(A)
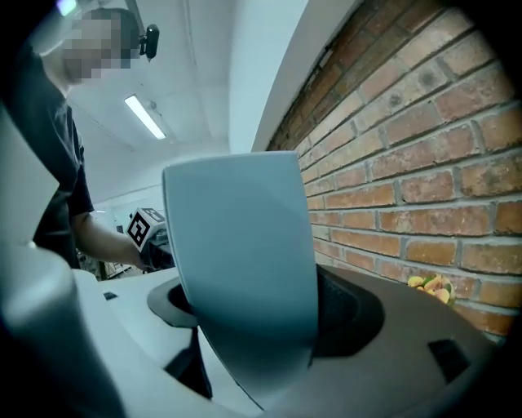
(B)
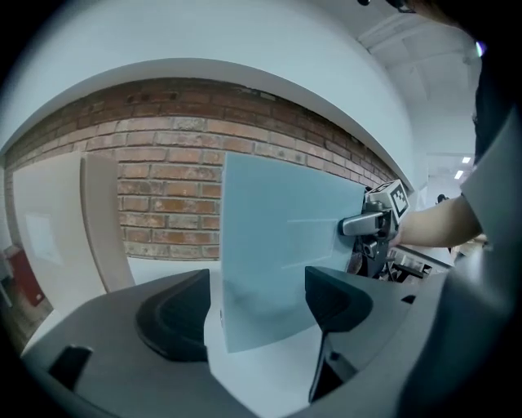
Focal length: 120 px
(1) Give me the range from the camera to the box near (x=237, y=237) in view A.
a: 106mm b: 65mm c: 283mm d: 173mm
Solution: b
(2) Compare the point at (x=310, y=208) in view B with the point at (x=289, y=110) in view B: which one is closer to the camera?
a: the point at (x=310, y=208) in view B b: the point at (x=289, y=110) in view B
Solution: a
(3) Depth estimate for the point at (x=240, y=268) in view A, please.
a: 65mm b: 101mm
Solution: a
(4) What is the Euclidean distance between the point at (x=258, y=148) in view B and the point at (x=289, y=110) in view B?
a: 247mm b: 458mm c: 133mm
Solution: a
